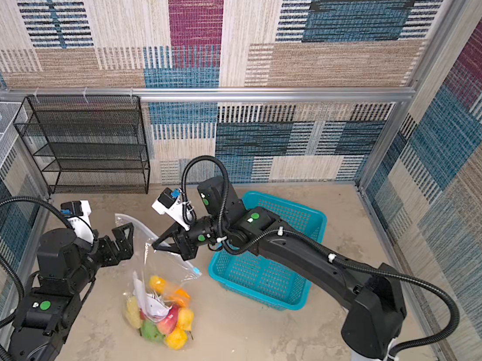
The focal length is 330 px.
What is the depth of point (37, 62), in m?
0.89
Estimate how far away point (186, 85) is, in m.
0.96
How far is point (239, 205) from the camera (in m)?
0.65
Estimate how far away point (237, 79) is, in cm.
95.1
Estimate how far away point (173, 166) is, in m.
1.20
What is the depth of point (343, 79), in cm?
95.4
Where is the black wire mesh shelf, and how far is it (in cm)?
(72, 139), 110.3 cm
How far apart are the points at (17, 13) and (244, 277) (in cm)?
90.9
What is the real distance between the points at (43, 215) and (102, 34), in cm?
66.5
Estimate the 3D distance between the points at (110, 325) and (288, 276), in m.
0.53
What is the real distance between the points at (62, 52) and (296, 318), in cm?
94.9
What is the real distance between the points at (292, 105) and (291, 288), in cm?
56.2
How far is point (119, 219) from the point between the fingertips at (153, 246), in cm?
11.9
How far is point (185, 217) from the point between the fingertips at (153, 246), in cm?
12.2
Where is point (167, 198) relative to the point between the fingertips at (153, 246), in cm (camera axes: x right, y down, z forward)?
3.7, -10.5, -8.0
